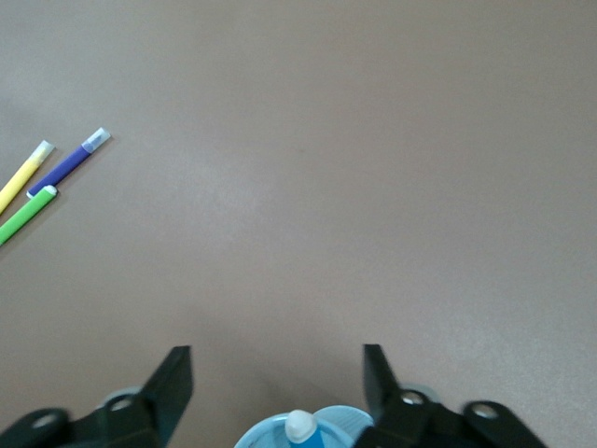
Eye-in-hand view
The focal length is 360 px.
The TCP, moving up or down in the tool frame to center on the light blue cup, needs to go 3 inches down.
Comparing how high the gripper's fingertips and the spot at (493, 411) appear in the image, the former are higher.
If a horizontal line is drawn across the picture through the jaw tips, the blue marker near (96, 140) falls above it.
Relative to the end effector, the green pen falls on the left.
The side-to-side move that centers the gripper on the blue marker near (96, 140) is 10 inches to the left.
